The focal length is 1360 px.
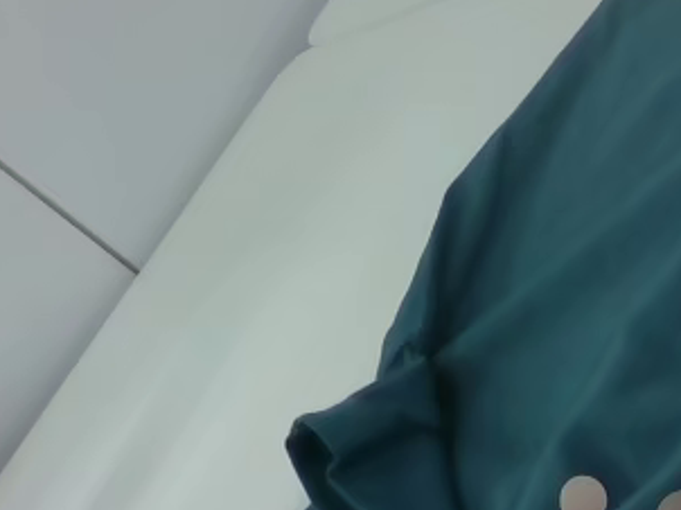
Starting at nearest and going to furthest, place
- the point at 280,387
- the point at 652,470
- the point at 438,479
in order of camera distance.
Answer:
1. the point at 652,470
2. the point at 438,479
3. the point at 280,387

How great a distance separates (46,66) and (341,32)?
19.0 cm

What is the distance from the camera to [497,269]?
0.48 metres

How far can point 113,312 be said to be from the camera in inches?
34.61

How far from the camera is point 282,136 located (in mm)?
828

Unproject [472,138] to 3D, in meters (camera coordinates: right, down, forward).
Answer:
(0.058, -0.051, 0.608)

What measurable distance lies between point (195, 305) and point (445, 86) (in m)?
0.19

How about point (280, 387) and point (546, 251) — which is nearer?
point (546, 251)

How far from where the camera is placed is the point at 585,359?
40.6 cm

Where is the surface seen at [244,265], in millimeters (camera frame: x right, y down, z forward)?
(-51, 5, 731)

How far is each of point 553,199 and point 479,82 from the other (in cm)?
16.5

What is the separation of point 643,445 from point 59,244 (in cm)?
58.5

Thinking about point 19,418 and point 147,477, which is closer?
point 147,477

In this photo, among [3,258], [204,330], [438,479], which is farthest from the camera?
[3,258]

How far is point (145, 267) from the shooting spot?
88.0cm

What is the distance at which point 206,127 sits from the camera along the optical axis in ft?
3.03

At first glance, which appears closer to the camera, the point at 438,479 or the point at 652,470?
the point at 652,470

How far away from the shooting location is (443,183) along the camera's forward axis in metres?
0.60

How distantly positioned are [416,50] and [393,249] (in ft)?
0.58

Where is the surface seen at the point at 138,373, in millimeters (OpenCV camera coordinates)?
(-113, 66, 757)

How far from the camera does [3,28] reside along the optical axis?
2.819ft

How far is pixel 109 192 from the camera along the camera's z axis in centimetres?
89.2

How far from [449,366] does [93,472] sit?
12.30 inches
